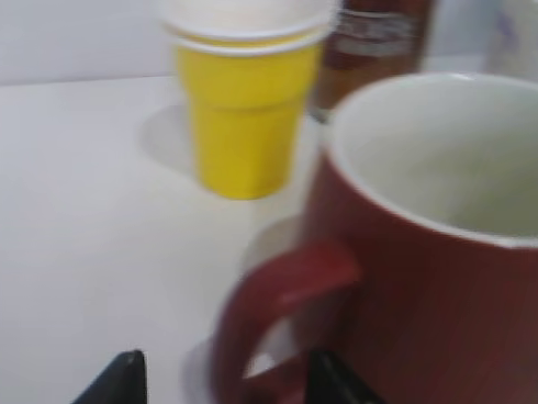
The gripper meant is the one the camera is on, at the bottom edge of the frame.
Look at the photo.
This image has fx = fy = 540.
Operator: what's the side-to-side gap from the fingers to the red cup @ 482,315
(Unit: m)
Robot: Roughly 0.057 meters to the right.
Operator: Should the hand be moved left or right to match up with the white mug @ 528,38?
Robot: Right, as far as I can tell.
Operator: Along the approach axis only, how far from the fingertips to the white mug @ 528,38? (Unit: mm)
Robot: 105 millimeters from the fingertips.
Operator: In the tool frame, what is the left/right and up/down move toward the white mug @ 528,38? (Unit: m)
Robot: Go 0.108 meters to the right and 0.072 meters up.
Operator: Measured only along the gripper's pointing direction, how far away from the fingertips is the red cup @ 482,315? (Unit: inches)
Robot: That'd be 0.2 inches.
